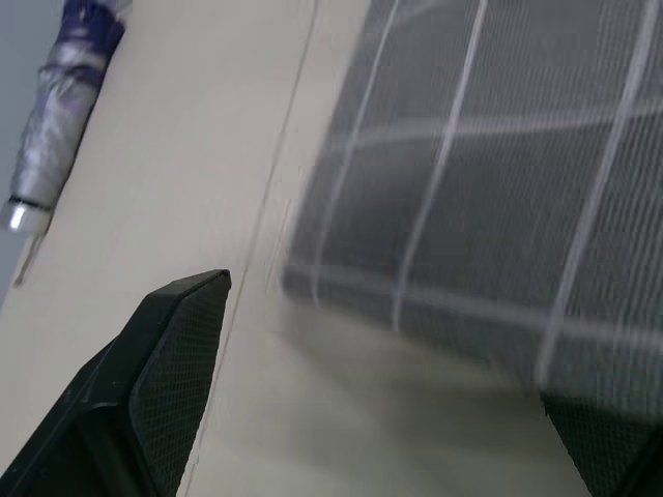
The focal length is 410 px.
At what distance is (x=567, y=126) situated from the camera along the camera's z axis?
0.225ft

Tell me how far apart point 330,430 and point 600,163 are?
9.3cm

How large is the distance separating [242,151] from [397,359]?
132 mm

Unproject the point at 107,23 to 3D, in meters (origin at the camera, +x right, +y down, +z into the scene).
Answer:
(-0.227, -0.231, 0.411)

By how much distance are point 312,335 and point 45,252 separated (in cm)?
35.3

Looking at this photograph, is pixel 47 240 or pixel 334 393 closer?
pixel 334 393

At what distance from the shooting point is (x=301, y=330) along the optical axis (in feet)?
0.429

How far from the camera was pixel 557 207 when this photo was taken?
6.6 cm

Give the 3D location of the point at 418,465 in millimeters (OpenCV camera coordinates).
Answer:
(20, 50, 95)

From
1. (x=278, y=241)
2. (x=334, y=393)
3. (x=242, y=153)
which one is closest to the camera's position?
(x=334, y=393)

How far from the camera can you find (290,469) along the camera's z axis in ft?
0.396

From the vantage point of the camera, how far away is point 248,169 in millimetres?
189

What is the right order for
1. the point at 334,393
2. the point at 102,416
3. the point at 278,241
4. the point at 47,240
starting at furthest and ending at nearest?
the point at 47,240
the point at 278,241
the point at 334,393
the point at 102,416

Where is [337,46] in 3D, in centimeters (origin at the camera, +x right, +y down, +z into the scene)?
(0.2, -8.5, 16.9)

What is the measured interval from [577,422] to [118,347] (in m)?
0.078

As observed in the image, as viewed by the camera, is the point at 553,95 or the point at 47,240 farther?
the point at 47,240

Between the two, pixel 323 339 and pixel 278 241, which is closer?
pixel 323 339

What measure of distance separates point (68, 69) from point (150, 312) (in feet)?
1.418

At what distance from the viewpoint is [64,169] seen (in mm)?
397

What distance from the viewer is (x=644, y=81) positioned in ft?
0.207

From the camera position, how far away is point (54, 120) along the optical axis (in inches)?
15.35

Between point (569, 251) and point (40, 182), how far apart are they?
0.457m

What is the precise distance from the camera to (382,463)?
0.102 m
